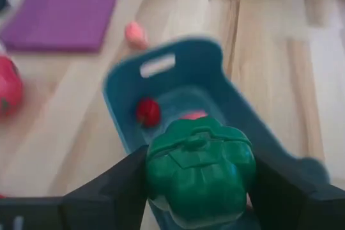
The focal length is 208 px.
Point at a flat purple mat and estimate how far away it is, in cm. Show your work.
Pixel: (59, 24)
Opposite edges: (3, 26), (107, 26)
Span in the image = 107 - 3 = 104 px
Physical span ~ 12.3 cm
Depth = focal length * physical span / span in the image = 208 * 12.3 / 104 = 24.6 cm
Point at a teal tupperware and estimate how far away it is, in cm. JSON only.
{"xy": [186, 89], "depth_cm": 22.0}
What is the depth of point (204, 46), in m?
0.191
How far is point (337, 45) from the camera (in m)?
0.262
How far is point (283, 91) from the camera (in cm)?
22.6
